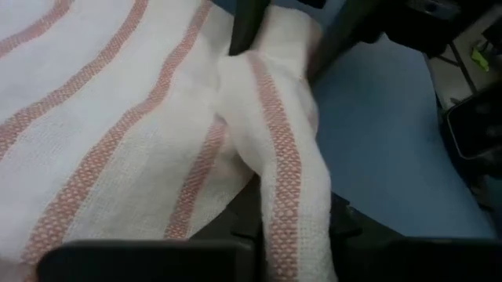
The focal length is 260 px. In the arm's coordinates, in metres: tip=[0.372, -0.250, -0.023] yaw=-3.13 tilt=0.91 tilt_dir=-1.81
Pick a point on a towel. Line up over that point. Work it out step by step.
Towel: pixel (147, 120)
Going straight down, the gripper lands at: (276, 188)
Gap right in the image: about -0.056 m
Gap up in the image: about 0.019 m
Image right, in the arm's axes = (cos(yaw), sin(yaw)) = (cos(-3.13), sin(-3.13)) = (-1.000, -0.012)
Image up, in the arm's axes = (-sin(yaw), cos(yaw)) = (0.012, -1.000)
Move = gap right * image right + gap up * image up = -0.056 * (-1.000, -0.012) + 0.019 * (0.012, -1.000) = (0.056, -0.018) m
Target = tip + move = (0.372, -0.250) + (0.056, -0.018) = (0.428, -0.268) m
Distance to move = sqrt(0.056^2 + (-0.018)^2) = 0.059 m
Already lined up (within 0.02 m)? 0.059 >= 0.02, so no
